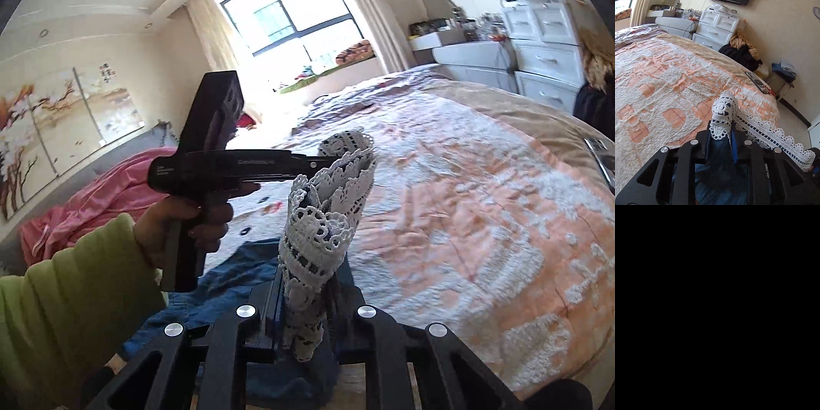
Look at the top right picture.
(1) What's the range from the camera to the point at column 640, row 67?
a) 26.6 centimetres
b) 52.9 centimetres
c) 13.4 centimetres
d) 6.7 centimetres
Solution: a) 26.6 centimetres
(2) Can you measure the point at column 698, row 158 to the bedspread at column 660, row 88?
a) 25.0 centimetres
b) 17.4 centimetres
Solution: a) 25.0 centimetres
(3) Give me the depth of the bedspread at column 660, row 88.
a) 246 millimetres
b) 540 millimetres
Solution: a) 246 millimetres
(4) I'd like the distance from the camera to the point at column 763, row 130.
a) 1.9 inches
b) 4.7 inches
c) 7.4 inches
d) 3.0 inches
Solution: b) 4.7 inches
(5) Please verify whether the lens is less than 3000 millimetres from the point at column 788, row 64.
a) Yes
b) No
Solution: a) Yes
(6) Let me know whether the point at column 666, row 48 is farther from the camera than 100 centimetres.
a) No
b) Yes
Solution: a) No
